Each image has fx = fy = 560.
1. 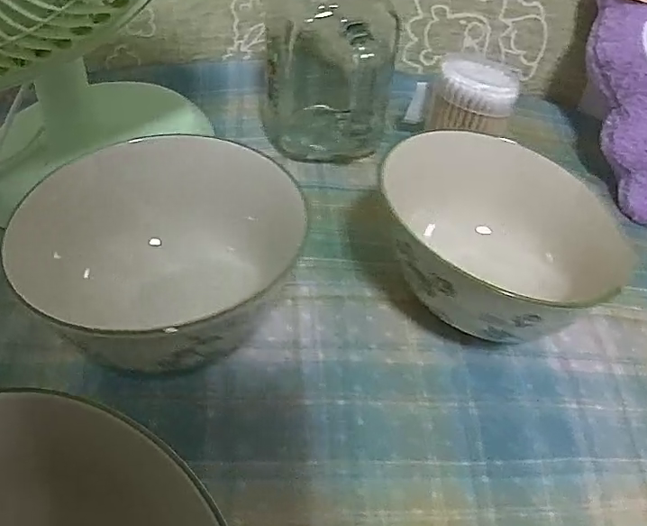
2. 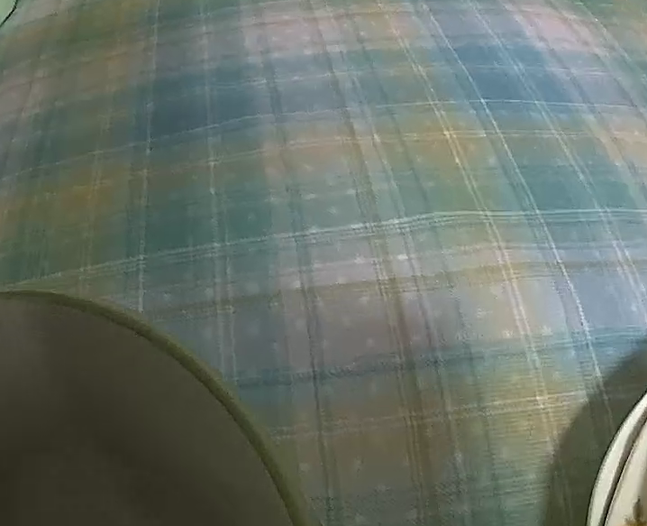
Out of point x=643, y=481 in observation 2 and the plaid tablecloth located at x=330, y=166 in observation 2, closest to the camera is point x=643, y=481 in observation 2.
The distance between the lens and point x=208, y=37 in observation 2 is 309 mm.
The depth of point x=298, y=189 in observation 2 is 230 mm.
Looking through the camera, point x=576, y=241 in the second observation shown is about 213 mm away.
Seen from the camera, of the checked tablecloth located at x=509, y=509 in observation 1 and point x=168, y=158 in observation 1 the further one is point x=168, y=158 in observation 1.
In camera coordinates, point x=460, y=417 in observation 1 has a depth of 245 mm.
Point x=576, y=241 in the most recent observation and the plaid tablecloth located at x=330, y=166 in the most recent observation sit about 106 mm from each other.
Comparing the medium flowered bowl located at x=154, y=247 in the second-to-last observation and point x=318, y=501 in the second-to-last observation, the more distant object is the medium flowered bowl located at x=154, y=247 in the second-to-last observation.
